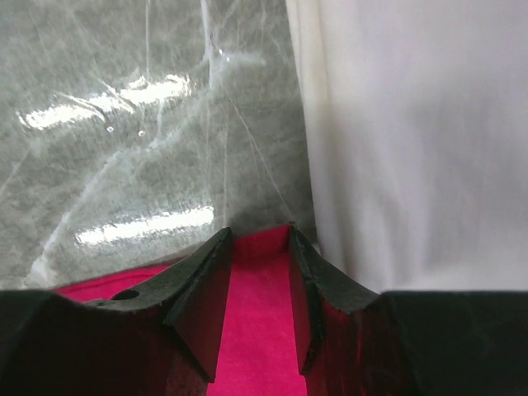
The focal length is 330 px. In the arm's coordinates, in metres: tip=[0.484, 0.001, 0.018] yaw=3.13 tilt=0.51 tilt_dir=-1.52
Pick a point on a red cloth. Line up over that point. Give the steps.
Red cloth: pixel (257, 360)
Going straight down, the gripper lands at: (259, 233)
Error right in the picture ≈ -0.002 m
Error up in the picture ≈ -0.078 m
Picture right, in the arm's axes = (cos(yaw), sin(yaw)) = (cos(3.13), sin(3.13)) = (-1.000, 0.012)
Picture up, in the arm's axes = (-sin(yaw), cos(yaw)) = (-0.012, -1.000)
Move = error right × picture right + error up × picture up = -0.002 × (-1.000, 0.012) + (-0.078) × (-0.012, -1.000) = (0.003, 0.078) m
New position = tip + move = (0.484, 0.001) + (0.003, 0.078) = (0.487, 0.079) m
Distance to move = √(0.003² + 0.078²) = 0.078 m
Lined up before moving (within 0.02 m)? 0.078 ≥ 0.02, so no
